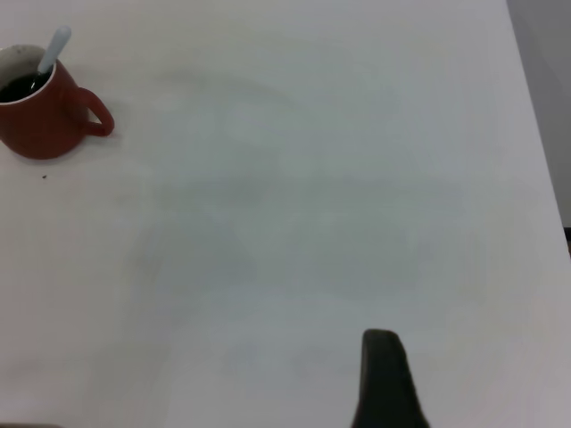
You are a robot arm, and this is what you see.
camera range to the cup seen at [40, 119]: 53 centimeters
camera depth of point [338, 79]: 64 centimeters
point [306, 82] behind point [66, 316] (depth): 14 centimeters
